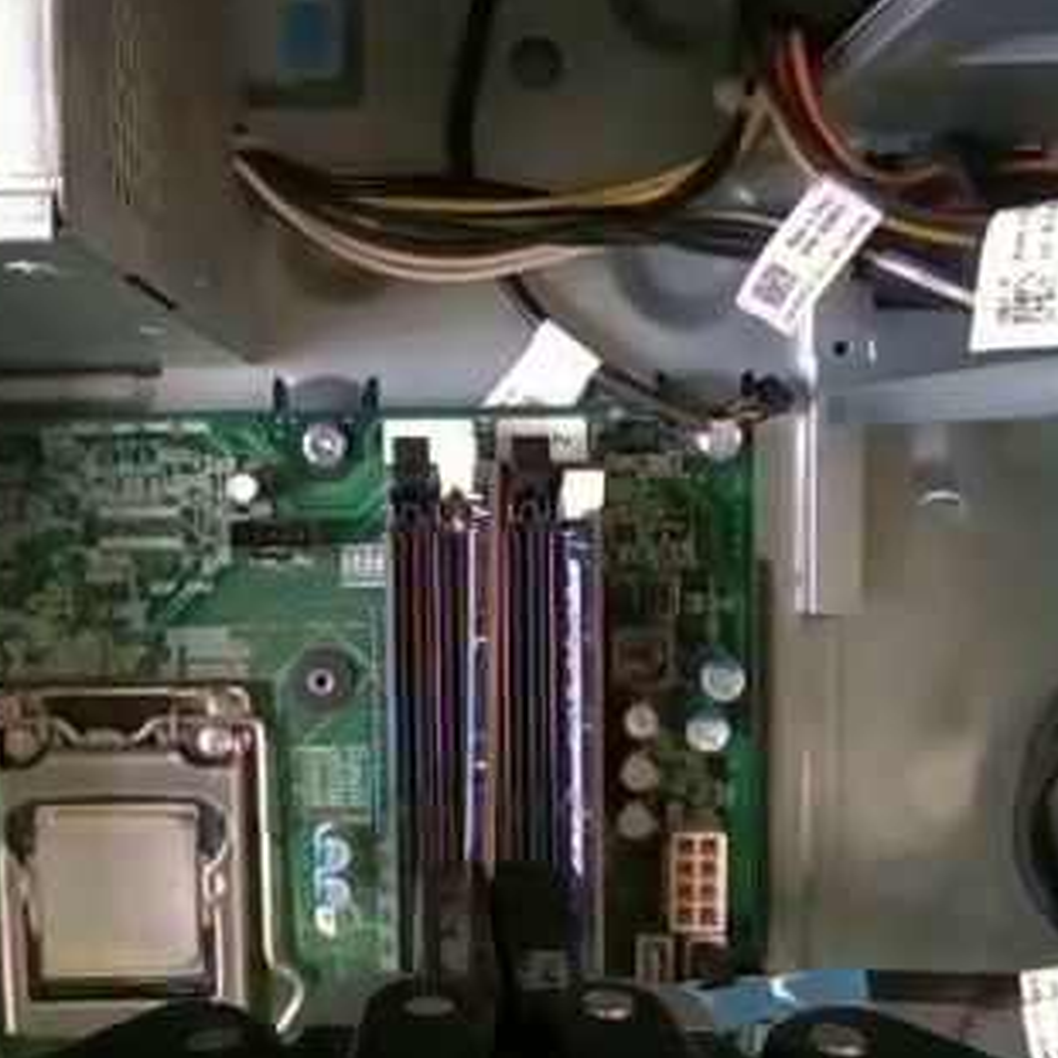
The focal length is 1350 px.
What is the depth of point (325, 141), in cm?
25.2
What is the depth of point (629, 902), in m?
0.25
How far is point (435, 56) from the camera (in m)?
0.25
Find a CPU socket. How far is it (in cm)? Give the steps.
Position in the image: (131, 790)
Edge pixels: (1, 868), (272, 842)
Size in pixels = √((272 - 1)² + (868 - 842)²) = 272 px
True size ≈ 5.0 cm
Distance from the camera = focal length · true size / size in pixels = 1350 · 5.0 / 272 = 24.8 cm
